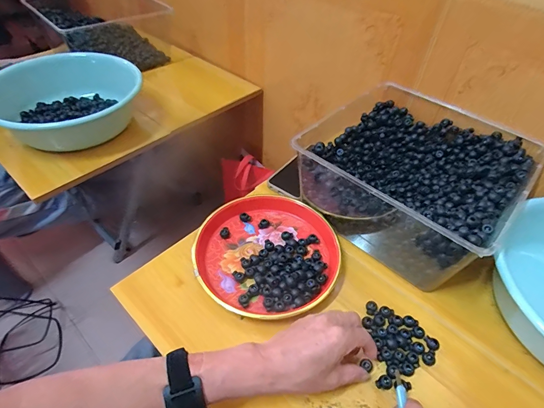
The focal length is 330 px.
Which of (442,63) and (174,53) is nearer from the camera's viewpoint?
(442,63)

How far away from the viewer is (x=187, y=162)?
105.4cm

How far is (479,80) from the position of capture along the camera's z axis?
0.519 metres

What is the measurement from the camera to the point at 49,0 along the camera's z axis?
31.97 inches

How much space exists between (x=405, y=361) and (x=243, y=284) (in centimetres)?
23.4

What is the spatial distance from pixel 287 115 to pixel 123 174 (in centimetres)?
50.0

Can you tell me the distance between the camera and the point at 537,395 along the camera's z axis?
0.400m

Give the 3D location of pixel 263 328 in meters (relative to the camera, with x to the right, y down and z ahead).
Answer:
(-0.011, 0.165, 0.441)

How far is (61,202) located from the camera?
0.854m

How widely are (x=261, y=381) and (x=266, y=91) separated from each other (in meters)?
0.692

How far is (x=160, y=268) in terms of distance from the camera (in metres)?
0.489

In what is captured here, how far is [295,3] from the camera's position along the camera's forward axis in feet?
2.200

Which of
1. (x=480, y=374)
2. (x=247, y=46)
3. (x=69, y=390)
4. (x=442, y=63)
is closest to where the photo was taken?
(x=69, y=390)

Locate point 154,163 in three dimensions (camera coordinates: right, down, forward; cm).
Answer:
(-35.1, -12.1, 99.5)

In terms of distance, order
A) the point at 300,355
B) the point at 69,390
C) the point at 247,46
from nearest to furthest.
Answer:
the point at 69,390, the point at 300,355, the point at 247,46

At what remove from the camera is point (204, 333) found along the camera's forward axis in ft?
1.481

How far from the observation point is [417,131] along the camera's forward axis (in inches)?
23.96

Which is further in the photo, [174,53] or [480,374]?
[174,53]

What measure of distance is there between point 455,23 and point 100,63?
0.665 metres

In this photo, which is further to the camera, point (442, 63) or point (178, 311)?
point (442, 63)

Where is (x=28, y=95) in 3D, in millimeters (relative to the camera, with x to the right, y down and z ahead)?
(-488, -217, 667)

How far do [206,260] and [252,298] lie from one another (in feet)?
0.309

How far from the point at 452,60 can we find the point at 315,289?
417 mm
